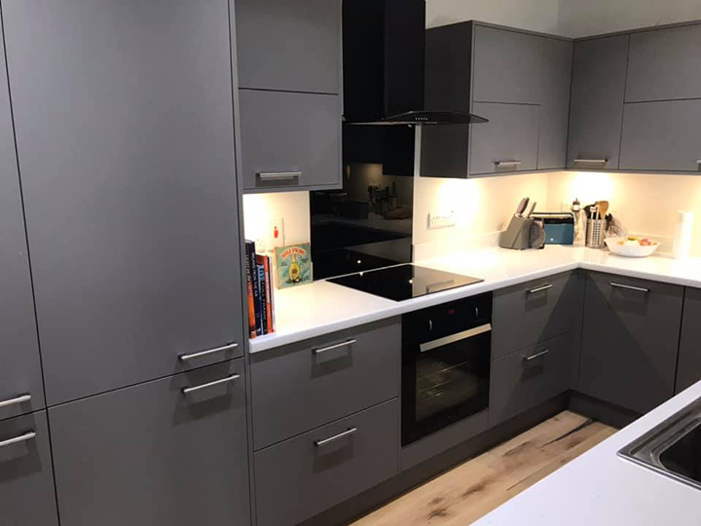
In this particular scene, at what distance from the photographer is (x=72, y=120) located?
5.19 feet

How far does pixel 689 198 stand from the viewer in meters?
3.35

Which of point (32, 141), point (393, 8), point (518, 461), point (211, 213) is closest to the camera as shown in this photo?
point (32, 141)

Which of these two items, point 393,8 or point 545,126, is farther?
point 545,126

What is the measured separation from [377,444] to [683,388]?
160cm

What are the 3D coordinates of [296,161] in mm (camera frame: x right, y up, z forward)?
(-203, 383, 2262)

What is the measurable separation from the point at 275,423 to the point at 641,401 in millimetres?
2048

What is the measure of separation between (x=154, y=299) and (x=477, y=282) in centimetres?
154

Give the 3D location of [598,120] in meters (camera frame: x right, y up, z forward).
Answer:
(1.40, 0.81, 3.39)

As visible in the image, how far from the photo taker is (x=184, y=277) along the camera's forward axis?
185 cm

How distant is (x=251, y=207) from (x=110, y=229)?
3.13 ft

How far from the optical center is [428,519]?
255 centimetres

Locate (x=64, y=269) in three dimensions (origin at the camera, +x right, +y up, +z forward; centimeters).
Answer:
(-78, -2, 163)

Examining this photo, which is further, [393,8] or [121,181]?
[393,8]

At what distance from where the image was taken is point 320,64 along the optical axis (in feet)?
7.40

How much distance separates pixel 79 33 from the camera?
1561 millimetres

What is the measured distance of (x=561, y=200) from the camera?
395cm

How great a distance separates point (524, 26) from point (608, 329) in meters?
1.87

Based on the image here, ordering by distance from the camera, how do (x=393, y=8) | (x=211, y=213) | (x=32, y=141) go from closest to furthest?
(x=32, y=141)
(x=211, y=213)
(x=393, y=8)

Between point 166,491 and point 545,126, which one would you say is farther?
point 545,126

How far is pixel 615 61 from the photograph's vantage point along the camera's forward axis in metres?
3.27

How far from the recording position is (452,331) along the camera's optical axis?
8.85ft

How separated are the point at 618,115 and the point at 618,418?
1.66 m
